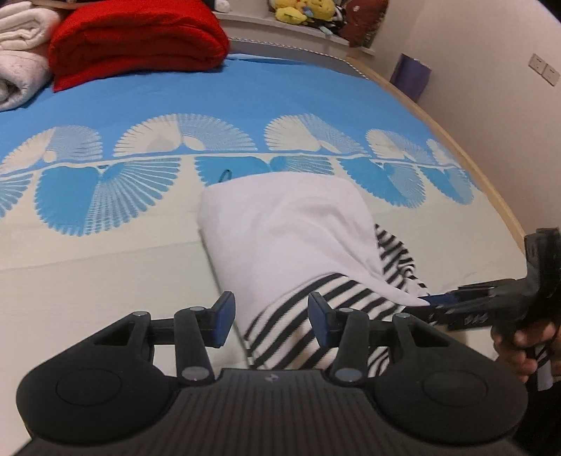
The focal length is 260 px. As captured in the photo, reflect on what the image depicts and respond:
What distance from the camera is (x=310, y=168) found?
1.636 ft

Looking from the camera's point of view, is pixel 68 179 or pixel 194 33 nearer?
pixel 68 179

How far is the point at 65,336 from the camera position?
21.1cm

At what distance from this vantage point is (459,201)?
612mm

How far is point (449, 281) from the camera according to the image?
0.416 meters

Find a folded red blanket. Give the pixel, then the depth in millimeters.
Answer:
(137, 38), 495 millimeters

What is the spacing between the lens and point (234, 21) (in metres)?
0.931

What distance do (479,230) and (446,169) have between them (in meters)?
0.256

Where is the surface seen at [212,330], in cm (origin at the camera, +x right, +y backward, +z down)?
(-2.6, -10.1, 4.0)

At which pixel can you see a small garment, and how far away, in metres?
(290, 239), 0.261 metres

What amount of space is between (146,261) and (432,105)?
5.261ft

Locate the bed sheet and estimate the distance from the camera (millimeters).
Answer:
(105, 274), 272 millimeters

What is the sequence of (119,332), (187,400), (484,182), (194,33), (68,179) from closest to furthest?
1. (187,400)
2. (119,332)
3. (68,179)
4. (194,33)
5. (484,182)

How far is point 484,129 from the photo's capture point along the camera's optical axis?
920 millimetres

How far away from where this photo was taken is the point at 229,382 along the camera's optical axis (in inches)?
2.23

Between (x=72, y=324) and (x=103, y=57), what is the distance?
2.412 feet

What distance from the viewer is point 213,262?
0.293 meters

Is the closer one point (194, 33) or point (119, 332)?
point (119, 332)

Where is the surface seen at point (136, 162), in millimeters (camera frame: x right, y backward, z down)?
(-241, -397, -126)

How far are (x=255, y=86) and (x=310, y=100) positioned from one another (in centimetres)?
17.5
